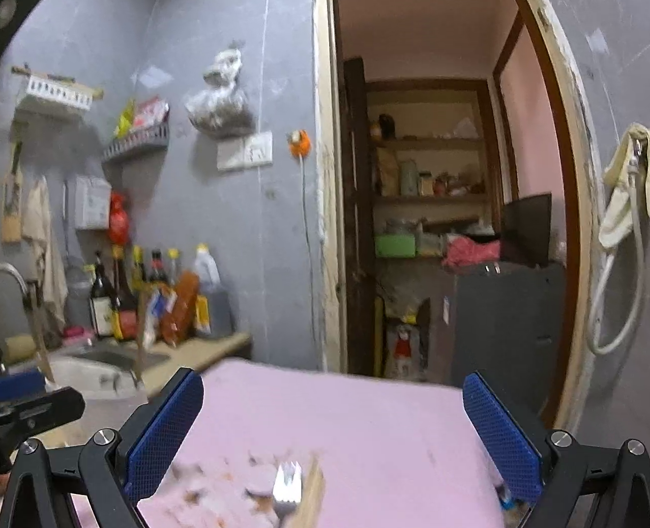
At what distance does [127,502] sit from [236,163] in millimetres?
859

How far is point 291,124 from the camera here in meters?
0.772

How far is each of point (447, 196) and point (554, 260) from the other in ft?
3.179

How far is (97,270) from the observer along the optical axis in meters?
0.755

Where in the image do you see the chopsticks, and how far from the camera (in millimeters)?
[304,525], 212 millimeters

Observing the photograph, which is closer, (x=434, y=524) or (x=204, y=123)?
(x=434, y=524)

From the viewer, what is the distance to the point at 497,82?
1.514 metres

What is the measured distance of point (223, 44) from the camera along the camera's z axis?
0.807 m

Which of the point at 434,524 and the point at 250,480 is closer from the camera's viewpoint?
the point at 434,524

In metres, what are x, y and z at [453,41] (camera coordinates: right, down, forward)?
(0.847, -1.506, 1.579)

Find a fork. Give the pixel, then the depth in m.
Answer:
(286,491), 0.260 m

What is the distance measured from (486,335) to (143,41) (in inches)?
71.41

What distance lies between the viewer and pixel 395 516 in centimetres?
21.5

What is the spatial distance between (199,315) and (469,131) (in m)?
1.909

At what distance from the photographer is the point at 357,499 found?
24.5cm

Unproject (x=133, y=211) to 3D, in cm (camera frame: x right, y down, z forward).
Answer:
(-66.8, -19.2, 93.8)

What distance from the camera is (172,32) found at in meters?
0.864

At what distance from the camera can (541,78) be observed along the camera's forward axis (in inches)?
36.58

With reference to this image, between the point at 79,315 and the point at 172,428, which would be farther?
the point at 79,315
